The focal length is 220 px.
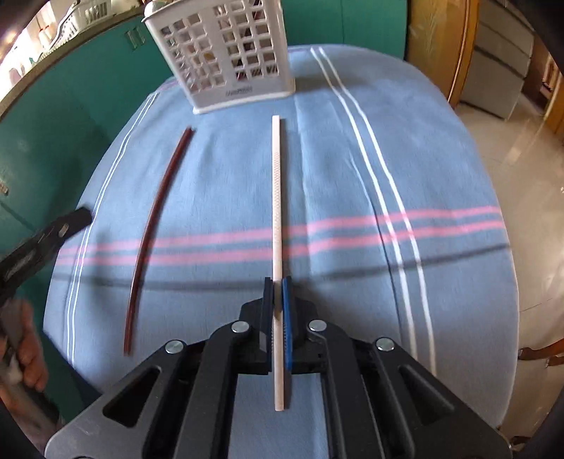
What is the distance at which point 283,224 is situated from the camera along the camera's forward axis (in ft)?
0.486

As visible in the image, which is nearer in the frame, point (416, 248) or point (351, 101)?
point (416, 248)

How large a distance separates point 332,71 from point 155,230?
0.946 ft

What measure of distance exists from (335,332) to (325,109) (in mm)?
208

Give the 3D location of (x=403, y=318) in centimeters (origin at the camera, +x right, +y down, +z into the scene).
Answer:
(7.3, 5.2, 10.5)

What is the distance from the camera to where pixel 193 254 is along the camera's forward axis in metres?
0.149

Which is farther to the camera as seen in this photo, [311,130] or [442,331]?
[311,130]

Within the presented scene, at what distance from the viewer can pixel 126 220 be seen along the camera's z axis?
17.8 cm

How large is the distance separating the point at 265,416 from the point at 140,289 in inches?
5.08

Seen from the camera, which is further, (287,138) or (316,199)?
(287,138)

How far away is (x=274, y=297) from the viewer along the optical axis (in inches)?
4.77

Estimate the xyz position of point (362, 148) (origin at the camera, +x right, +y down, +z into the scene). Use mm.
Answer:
(71, -70, 168)

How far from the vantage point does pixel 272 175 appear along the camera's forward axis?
0.557 feet

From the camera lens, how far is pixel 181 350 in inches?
2.46

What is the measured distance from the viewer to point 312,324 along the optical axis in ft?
0.267

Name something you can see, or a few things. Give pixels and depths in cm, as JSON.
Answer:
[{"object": "blue striped cloth", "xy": [353, 170], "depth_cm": 15.9}]

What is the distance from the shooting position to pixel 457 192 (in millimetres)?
133

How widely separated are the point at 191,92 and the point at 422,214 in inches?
10.92
